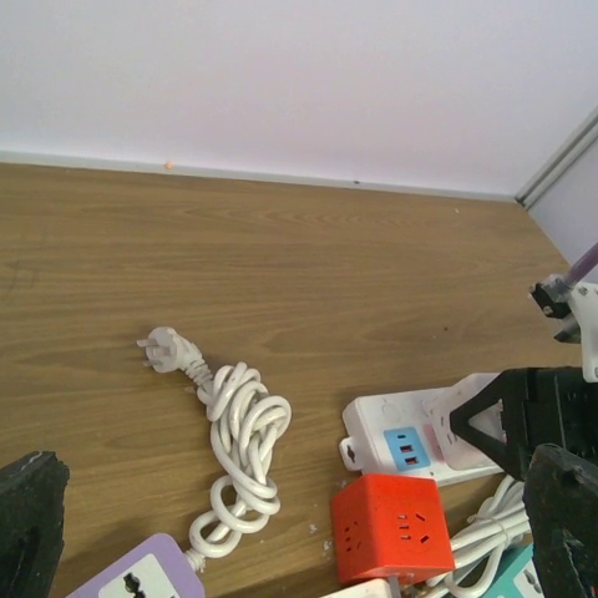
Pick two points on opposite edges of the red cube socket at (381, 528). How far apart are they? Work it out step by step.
Actual size ≈ 7.8 cm
Endpoints: (333, 528), (446, 528)
Size in pixels = 446 − 333 = 113 px
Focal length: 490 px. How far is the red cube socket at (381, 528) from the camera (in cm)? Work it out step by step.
Depth = focal length × actual size / size in pixels = 490 × 7.8 / 113 = 33.8 cm
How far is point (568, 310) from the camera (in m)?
0.308
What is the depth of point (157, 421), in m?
0.357
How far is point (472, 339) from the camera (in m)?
0.555
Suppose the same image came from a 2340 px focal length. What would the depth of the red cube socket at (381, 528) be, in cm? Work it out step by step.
Depth = focal length × actual size / size in pixels = 2340 × 7.8 / 113 = 161.5 cm
